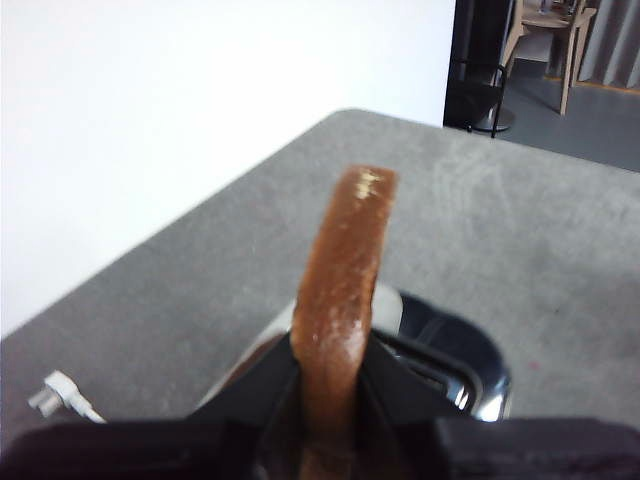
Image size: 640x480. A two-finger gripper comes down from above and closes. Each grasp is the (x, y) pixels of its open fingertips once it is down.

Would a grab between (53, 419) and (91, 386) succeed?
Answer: Yes

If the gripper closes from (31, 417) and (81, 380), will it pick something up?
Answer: Yes

